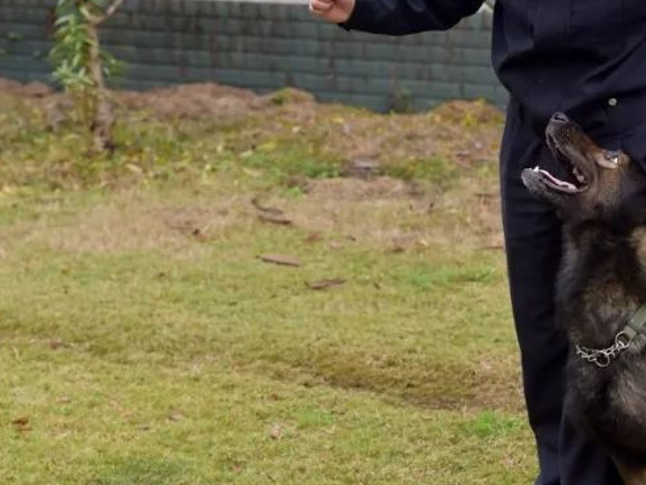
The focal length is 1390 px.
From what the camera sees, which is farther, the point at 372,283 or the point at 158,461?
the point at 372,283

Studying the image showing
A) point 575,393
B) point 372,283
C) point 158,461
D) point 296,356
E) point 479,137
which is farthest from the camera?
point 479,137

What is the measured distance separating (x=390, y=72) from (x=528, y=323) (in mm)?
6986

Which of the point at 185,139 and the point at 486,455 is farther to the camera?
the point at 185,139

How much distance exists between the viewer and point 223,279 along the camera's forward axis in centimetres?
674

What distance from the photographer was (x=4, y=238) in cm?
750

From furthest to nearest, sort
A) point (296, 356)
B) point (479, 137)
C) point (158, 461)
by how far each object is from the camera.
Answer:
1. point (479, 137)
2. point (296, 356)
3. point (158, 461)

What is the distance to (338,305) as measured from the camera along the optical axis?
20.8 ft

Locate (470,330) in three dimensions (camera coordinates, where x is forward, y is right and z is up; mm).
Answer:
(5946, 634, -378)

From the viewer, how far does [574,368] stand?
11.5 feet

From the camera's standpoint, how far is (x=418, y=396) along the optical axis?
17.2 feet

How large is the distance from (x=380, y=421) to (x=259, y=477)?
2.04 ft

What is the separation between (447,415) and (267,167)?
4.41m

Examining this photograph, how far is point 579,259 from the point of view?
3.44 m

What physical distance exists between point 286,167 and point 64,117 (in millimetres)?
2221

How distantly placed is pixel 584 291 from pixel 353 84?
7451 mm

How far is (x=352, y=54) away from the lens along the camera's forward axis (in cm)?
1071

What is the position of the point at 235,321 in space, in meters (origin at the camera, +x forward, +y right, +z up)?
(6.10, -0.38, -0.34)

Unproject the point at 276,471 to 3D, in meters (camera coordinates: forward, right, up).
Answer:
(4.54, -0.15, -0.73)

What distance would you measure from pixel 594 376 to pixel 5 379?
8.91 feet

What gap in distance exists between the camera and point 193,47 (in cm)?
1124

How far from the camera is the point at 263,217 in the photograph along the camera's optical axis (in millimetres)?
7914

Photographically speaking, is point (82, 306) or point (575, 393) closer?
point (575, 393)
